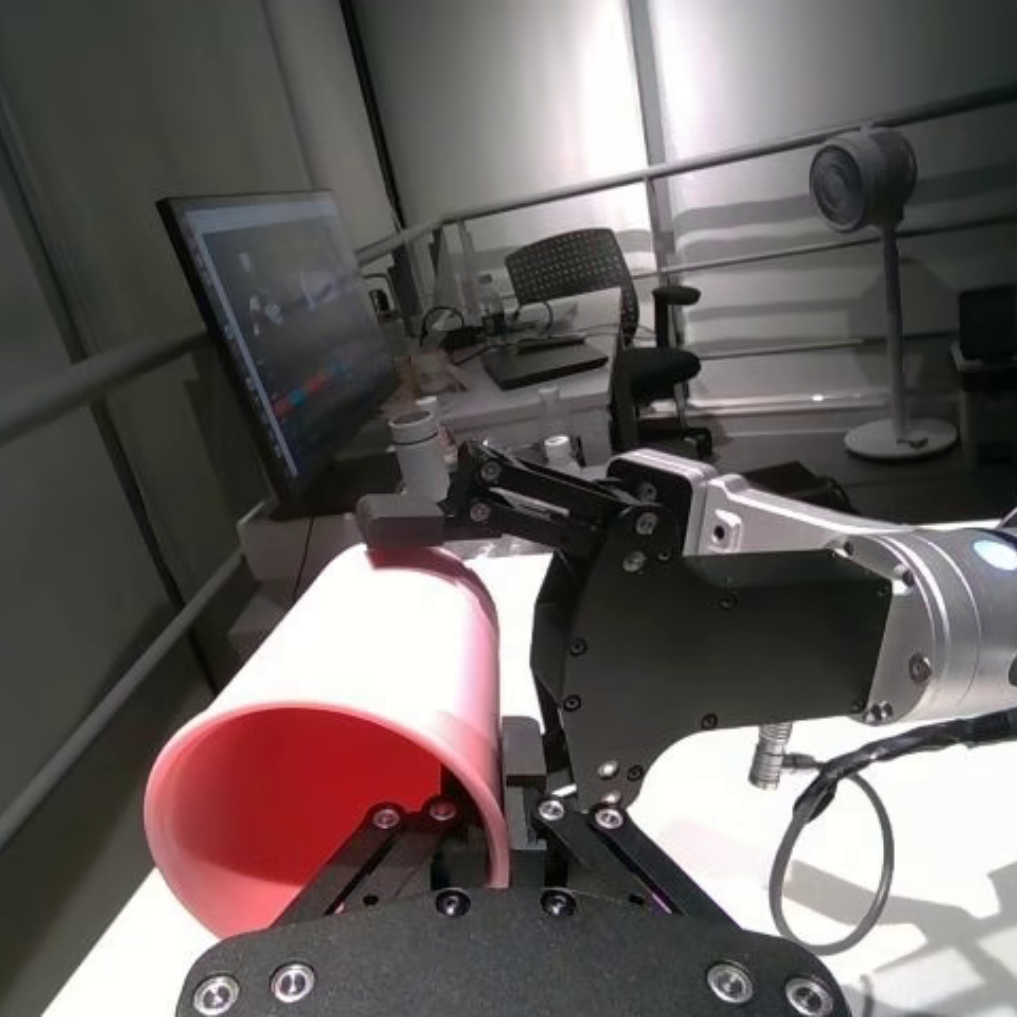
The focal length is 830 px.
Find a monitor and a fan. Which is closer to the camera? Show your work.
Monitor: pixel (268, 259), depth: about 113.5 cm
Fan: pixel (865, 168), depth: about 227.6 cm
Depths: 113.5 < 227.6
Closer to the camera: monitor
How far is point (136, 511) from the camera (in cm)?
135.3
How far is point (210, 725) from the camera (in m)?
0.141
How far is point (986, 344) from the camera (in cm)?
242.2
